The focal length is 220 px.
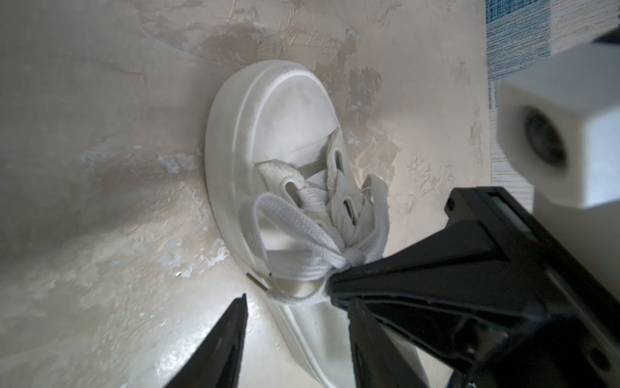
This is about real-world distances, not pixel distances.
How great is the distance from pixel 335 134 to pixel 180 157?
0.099 meters

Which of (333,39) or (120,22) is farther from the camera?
(333,39)

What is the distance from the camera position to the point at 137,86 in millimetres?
121

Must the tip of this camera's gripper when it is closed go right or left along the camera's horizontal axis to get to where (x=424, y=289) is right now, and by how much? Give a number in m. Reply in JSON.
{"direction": "right", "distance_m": 0.058}

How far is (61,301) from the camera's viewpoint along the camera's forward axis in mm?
106

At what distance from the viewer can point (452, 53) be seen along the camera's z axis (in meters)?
0.390

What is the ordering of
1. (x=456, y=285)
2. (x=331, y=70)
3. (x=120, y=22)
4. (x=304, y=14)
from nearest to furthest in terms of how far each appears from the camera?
(x=456, y=285) < (x=120, y=22) < (x=304, y=14) < (x=331, y=70)

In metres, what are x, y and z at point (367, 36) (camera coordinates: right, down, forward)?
(0.079, -0.158, 0.242)

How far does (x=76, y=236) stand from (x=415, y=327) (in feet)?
0.597

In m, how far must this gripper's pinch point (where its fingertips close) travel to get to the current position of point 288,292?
0.023

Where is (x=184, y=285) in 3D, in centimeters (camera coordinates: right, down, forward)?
(-7.2, 5.8, 13.8)

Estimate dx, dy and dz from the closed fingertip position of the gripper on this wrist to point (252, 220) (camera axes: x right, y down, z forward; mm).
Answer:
(-22, -36, 14)

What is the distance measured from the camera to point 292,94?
0.398 ft

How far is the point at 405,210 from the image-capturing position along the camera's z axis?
30.3cm

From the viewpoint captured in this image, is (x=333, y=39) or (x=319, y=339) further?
(x=333, y=39)

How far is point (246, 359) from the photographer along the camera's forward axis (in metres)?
0.165

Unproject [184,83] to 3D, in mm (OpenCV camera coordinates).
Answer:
(-70, -61, 135)

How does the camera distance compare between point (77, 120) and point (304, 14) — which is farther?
point (304, 14)

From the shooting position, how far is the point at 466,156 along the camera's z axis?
1.473 feet

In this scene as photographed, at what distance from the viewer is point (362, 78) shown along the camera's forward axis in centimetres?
23.8

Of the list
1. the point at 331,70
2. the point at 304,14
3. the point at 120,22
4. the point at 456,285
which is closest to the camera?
the point at 456,285

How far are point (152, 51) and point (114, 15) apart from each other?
0.82 inches

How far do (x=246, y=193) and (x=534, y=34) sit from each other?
2.487 ft

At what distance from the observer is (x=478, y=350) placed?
0.103 m

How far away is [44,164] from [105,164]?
0.022 m

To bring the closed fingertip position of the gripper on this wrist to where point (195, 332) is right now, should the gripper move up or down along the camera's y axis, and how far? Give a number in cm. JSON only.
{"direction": "down", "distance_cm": 3.8}

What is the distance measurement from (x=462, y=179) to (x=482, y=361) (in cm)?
42.6
